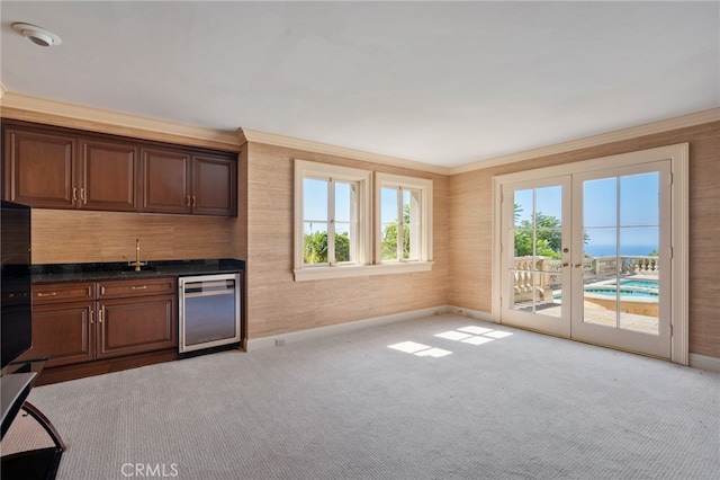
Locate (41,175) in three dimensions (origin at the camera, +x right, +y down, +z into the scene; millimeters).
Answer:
(-2825, -573, 3088)

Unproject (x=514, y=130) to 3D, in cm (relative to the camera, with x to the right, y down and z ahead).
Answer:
(167, -119, 377)

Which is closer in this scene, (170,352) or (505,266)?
(170,352)

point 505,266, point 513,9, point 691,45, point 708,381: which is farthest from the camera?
point 505,266

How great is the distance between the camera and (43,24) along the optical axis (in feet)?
6.34

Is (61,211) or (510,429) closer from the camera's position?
(510,429)

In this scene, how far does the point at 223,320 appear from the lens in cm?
382

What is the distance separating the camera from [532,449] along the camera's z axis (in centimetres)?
206

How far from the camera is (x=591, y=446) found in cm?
209

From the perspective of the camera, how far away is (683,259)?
3.43 metres

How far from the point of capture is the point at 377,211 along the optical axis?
491cm

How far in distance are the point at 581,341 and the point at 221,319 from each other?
4.19 m

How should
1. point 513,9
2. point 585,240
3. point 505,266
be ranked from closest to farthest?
1. point 513,9
2. point 585,240
3. point 505,266

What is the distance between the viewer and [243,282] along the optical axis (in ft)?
12.9

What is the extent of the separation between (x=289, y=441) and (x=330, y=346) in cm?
187

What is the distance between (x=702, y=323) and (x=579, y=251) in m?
1.25

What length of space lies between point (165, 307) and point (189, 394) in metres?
1.09

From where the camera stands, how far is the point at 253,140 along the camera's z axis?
3877mm

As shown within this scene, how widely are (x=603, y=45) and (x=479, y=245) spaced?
3427mm

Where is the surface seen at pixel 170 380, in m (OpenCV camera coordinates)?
(-1.66, 1.23, 3.06)

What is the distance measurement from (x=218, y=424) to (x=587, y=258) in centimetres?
419

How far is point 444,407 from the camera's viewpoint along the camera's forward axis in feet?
8.44
